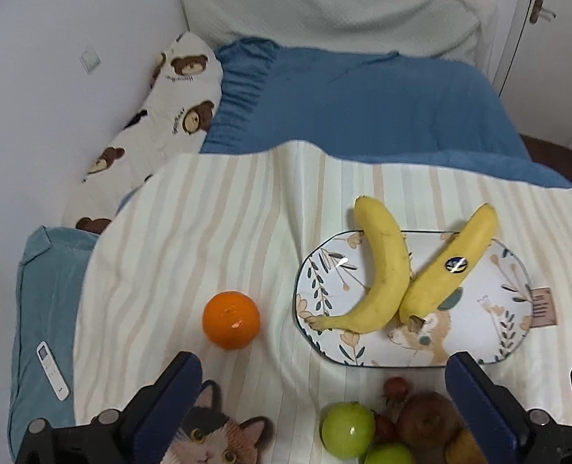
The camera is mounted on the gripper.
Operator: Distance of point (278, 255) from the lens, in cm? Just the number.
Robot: 34.9
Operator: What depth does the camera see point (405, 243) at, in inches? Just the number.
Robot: 11.7
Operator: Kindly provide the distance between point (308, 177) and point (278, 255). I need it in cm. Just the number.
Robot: 10.0
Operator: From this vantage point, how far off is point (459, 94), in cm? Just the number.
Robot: 96.3
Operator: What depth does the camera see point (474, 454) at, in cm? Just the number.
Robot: 17.1
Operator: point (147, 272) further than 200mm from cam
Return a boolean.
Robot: True
